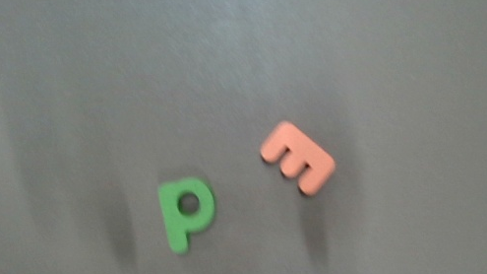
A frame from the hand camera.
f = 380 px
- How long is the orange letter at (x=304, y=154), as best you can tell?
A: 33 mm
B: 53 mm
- A
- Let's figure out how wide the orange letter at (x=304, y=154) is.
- 20 mm.
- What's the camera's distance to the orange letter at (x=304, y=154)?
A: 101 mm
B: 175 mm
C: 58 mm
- B
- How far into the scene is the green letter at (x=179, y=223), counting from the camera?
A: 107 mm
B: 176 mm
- B
